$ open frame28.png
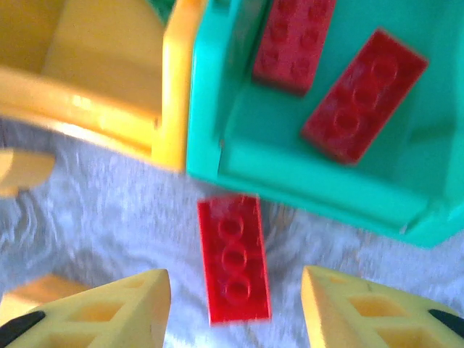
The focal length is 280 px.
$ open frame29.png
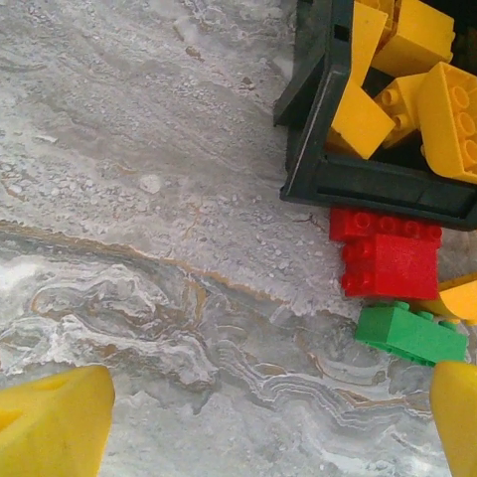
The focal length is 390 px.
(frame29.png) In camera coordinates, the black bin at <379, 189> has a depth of 19.8 centimeters.
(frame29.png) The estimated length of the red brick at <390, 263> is 4.8 centimeters.
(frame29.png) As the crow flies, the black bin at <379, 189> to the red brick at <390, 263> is 3.9 centimeters.
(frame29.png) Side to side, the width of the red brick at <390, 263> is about 3.2 centimeters.
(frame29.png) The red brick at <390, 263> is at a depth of 20.1 centimeters.
